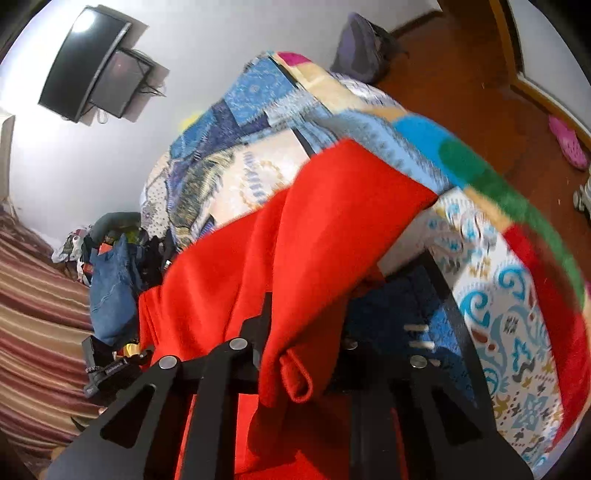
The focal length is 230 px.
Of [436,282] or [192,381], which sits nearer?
[192,381]

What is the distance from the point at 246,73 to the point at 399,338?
2.461ft

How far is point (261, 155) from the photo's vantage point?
247 millimetres

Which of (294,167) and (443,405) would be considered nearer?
(443,405)

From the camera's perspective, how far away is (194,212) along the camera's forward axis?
0.338 meters

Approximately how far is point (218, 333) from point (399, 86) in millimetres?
1283

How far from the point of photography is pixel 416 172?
146 mm

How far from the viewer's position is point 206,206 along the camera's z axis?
31.1 cm

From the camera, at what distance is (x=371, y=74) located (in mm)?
903

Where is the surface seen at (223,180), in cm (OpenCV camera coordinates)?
(-8.6, -8.4, 28.4)

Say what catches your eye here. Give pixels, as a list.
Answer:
- patchwork quilt (510,318)

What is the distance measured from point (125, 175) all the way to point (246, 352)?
5.767 feet

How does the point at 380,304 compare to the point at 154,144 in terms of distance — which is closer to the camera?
the point at 380,304

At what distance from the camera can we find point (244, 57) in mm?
975

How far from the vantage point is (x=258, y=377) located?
0.226 ft

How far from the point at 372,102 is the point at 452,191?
1.403 feet

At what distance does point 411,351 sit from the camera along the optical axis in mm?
94

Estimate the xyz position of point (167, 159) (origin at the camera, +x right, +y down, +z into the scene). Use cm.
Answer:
(-42.5, -29.9, 68.3)
